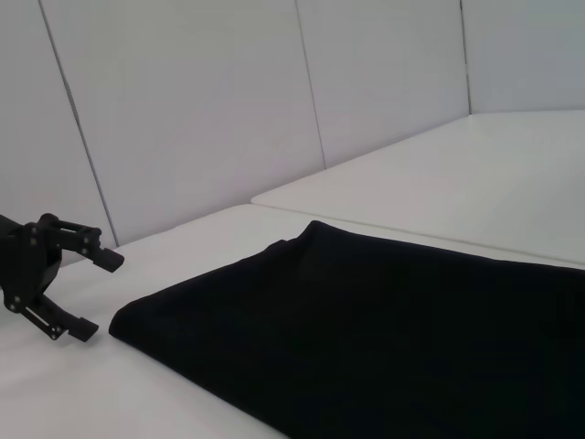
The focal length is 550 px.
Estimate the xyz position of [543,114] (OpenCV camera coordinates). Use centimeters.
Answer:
(46.2, -20.1, 105.3)

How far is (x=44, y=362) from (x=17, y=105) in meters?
0.359

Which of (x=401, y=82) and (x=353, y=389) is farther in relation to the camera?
(x=401, y=82)

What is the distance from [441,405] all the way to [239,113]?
2.101 ft

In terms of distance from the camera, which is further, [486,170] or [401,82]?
[401,82]

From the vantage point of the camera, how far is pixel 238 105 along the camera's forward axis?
86.4cm

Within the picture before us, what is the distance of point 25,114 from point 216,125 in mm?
265

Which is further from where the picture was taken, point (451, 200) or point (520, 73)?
point (520, 73)

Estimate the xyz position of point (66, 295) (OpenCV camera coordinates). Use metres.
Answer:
(-0.256, 0.082, 0.617)

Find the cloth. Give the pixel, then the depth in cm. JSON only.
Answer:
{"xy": [384, 330], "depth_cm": 40.8}

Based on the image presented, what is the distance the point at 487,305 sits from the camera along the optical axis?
1.364 ft

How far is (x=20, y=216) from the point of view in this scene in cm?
70.2

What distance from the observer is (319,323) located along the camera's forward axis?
43.6 centimetres

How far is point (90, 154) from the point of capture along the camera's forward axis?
74.6cm

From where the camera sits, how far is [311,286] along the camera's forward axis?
19.80 inches

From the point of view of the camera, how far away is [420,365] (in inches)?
14.07

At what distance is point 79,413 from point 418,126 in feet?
2.870

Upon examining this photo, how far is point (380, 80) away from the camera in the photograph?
1.022 m
